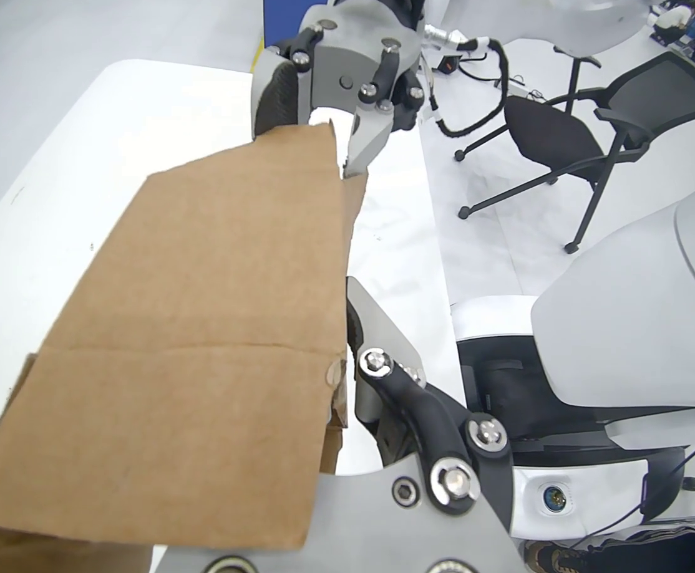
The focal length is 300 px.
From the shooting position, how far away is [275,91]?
0.471ft

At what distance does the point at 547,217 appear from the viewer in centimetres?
159.1

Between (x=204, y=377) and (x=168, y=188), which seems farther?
(x=168, y=188)

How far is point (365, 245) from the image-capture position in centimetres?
41.4

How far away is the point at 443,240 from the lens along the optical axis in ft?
4.505

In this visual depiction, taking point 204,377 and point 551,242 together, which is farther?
point 551,242

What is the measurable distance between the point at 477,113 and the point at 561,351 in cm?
216.4

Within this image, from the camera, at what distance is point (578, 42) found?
0.284m

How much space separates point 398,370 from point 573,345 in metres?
0.341

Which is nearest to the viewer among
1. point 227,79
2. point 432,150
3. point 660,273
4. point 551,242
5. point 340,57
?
point 340,57

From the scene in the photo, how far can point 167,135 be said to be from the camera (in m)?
0.446

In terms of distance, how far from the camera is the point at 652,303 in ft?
0.830

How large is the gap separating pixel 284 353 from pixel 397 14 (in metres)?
0.224

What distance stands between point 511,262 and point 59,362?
1.578 m

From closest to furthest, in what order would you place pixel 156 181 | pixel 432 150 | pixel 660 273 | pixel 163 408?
pixel 163 408
pixel 156 181
pixel 660 273
pixel 432 150

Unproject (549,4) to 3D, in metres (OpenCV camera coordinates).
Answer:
(0.185, -0.258, 0.251)

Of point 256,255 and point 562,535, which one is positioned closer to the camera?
point 256,255

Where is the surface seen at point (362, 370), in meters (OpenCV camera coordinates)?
(0.004, 0.023, 0.083)

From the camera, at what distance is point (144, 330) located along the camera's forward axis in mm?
67

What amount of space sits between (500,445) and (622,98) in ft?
5.800

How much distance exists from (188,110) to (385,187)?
35.7cm

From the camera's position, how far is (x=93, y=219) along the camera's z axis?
1.166 feet

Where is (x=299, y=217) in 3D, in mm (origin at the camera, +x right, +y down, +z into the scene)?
(-15, -22, 93)
